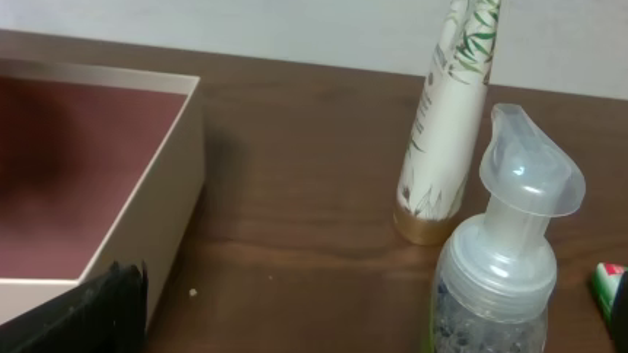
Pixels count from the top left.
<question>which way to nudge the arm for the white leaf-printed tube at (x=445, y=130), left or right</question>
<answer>Right</answer>
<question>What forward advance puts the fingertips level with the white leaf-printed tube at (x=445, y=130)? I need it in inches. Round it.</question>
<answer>8 in</answer>
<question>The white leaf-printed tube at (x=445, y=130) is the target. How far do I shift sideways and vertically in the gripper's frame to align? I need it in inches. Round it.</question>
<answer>Right 2 in, down 2 in</answer>
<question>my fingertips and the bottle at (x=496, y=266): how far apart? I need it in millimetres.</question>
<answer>84 mm</answer>
